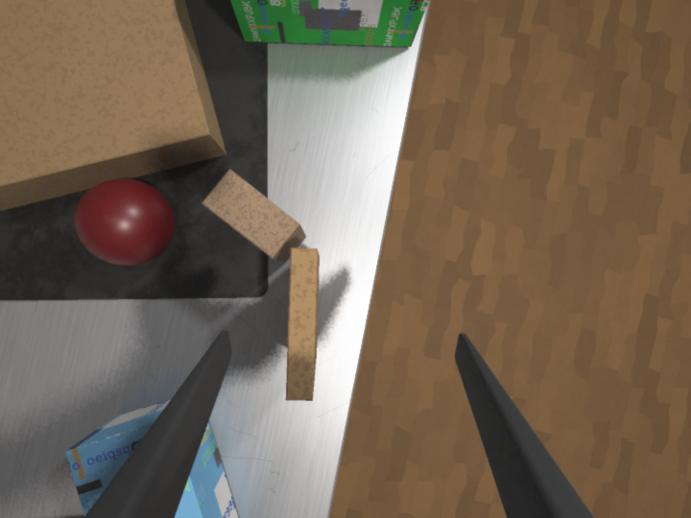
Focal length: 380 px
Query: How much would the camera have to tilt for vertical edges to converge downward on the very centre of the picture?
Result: approx. 4 deg
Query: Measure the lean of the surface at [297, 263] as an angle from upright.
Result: approx. 90 deg
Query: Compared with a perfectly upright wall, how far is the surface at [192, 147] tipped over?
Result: approx. 0 deg
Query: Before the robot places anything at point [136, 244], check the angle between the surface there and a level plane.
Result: approx. 50 deg
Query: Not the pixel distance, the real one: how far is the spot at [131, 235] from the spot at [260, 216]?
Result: approx. 9.2 centimetres
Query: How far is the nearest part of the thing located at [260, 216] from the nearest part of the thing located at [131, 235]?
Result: approx. 3.8 centimetres
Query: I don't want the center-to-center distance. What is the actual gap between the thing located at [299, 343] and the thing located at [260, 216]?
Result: approx. 0.6 centimetres
